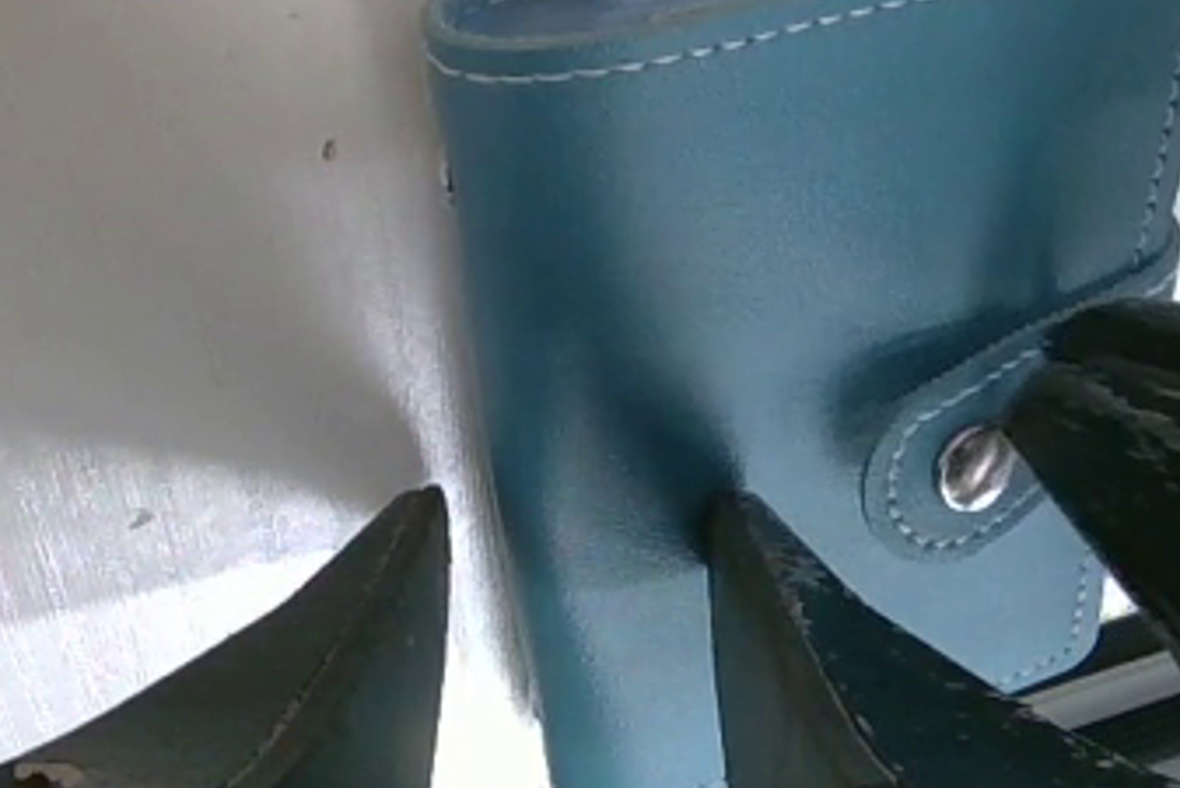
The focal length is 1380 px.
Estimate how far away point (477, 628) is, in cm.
17.1
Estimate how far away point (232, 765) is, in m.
0.077
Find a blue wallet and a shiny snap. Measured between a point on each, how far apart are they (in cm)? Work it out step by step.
Blue wallet: pixel (796, 155), depth ≈ 12.7 cm
Shiny snap: pixel (982, 460), depth ≈ 15.4 cm
Difference across the image ≈ 3.9 cm
Depth difference = 15.4 − 12.7 = 2.7 cm
Total distance = √(difference across the image² + depth difference²) = √(3.9² + 2.7²) = 4.7 cm
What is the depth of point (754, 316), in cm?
13.7
